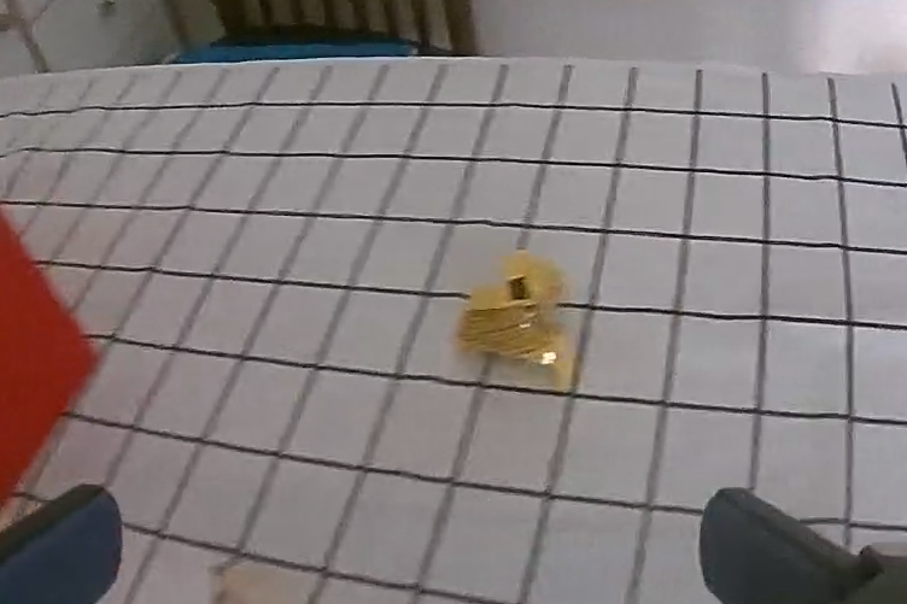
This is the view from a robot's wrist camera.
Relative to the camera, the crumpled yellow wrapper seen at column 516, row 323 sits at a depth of 35 cm.
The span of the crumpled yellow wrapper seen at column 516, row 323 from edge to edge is 4 cm.
